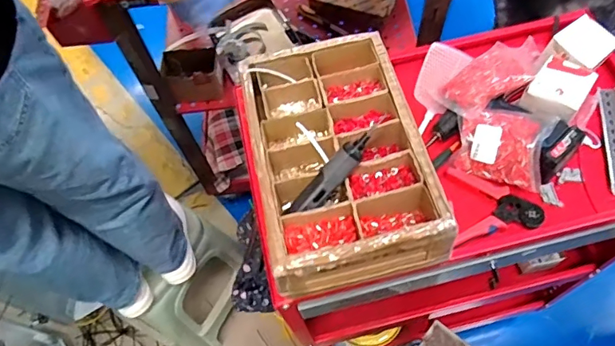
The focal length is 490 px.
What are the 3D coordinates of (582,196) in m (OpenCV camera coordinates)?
(0.449, 0.038, 0.773)

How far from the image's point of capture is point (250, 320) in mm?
1577

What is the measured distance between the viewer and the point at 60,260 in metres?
0.91

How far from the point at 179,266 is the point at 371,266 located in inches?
24.07

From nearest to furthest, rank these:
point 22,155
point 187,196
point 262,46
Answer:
point 22,155, point 262,46, point 187,196

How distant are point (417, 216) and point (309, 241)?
169 mm

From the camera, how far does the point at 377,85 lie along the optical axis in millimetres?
818

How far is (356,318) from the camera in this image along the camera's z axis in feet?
3.74

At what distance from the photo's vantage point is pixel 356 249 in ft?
2.11

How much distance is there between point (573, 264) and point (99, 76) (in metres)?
1.93

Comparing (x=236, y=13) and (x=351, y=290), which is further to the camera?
(x=236, y=13)

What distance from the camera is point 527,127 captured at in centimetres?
78.3

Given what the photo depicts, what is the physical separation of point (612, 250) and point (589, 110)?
0.40 m

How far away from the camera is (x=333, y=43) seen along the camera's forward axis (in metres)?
0.83

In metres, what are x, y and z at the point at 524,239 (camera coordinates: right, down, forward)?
(0.351, 0.108, 0.773)

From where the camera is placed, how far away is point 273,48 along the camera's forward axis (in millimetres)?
1299

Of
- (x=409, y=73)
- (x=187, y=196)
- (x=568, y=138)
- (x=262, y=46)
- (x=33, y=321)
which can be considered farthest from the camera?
(x=187, y=196)

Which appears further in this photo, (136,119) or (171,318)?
(136,119)

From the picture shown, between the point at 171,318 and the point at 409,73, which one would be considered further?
the point at 171,318

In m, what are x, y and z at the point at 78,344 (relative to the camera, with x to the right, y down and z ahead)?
(-0.729, 0.547, 1.610)

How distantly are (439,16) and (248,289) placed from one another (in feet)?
2.40

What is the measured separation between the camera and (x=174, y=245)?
43.33 inches

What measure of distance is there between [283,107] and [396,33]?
0.62 metres
